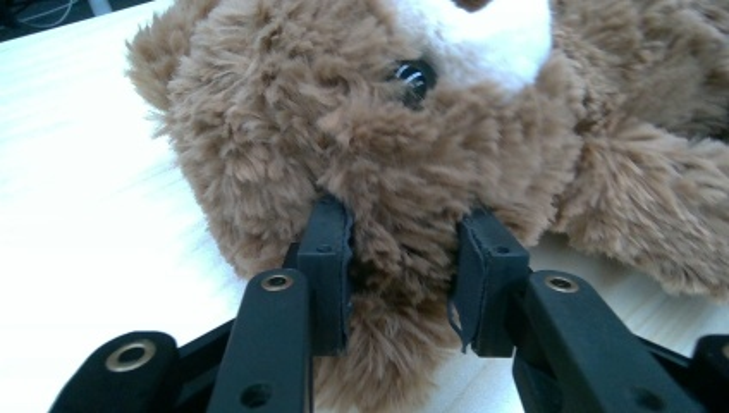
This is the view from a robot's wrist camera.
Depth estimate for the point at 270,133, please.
around 9.4 centimetres
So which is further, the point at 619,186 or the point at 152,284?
the point at 152,284
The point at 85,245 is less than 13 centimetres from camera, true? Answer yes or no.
no
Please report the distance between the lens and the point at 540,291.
around 6.8 centimetres
